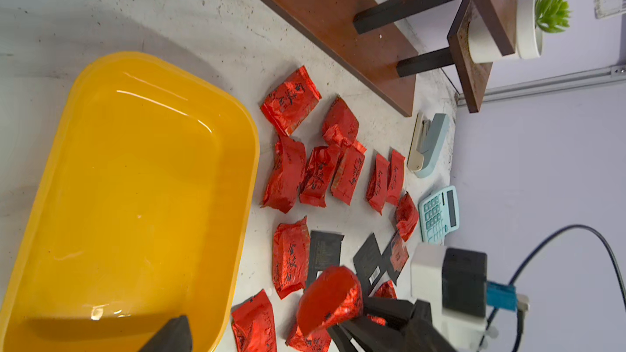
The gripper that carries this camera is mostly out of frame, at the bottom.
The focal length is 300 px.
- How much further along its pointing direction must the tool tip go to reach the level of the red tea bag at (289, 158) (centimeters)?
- roughly 29.0 centimeters
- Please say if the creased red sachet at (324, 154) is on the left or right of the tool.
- right
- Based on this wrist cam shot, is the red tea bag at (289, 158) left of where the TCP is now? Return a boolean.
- true
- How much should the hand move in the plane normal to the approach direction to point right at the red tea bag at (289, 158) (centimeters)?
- 1.5 centimeters to the left, 7.6 centimeters down
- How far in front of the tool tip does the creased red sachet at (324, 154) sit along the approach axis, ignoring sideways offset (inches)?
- roughly 13.3 inches
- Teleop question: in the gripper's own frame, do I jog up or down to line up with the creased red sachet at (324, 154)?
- down
